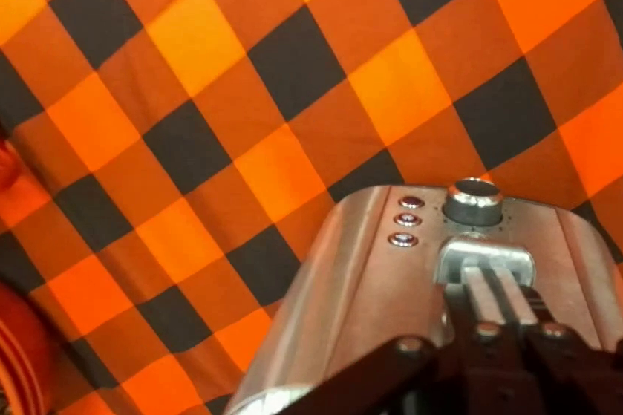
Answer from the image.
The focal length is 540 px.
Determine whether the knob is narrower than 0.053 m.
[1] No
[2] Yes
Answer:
2
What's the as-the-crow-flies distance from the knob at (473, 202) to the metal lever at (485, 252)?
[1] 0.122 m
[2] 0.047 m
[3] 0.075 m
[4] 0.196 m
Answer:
2
